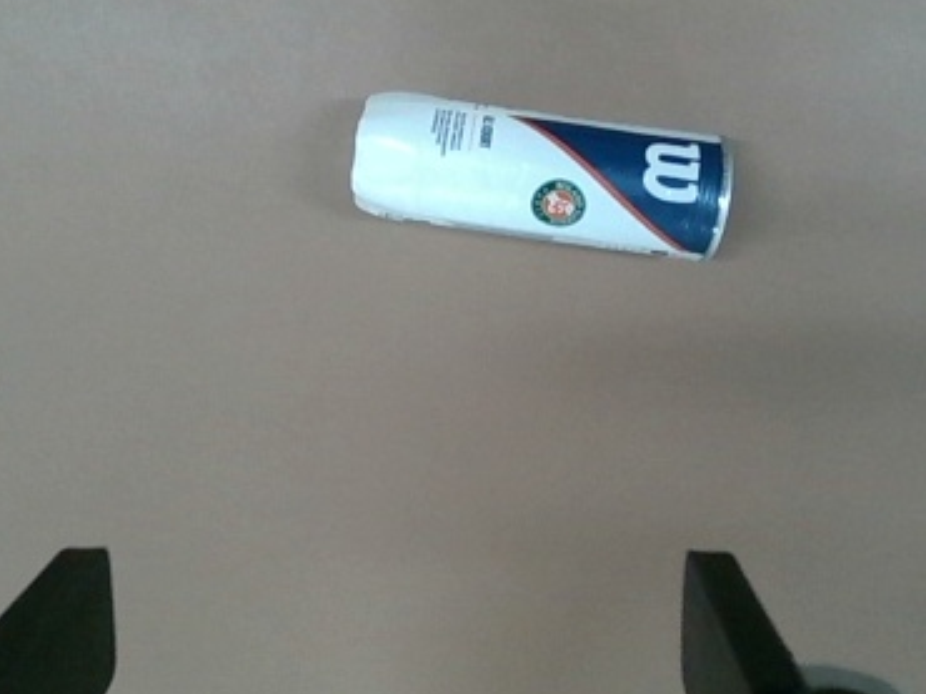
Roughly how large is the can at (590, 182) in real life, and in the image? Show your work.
Real size ~ 20.8 cm
Endpoints: (356, 149), (728, 202)
Size in pixels = sqrt((728 - 356)**2 + (202 - 149)**2) = 376 px
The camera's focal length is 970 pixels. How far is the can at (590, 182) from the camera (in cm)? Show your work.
Distance from the camera = focal length * real size / size in pixels = 970 * 20.8 / 376 = 53.7 cm
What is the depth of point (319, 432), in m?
0.639
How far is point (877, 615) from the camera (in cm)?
64.7
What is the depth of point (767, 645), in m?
0.121
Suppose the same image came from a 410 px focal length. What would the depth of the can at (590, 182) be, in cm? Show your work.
Distance from the camera = focal length * real size / size in pixels = 410 * 20.8 / 376 = 22.7 cm
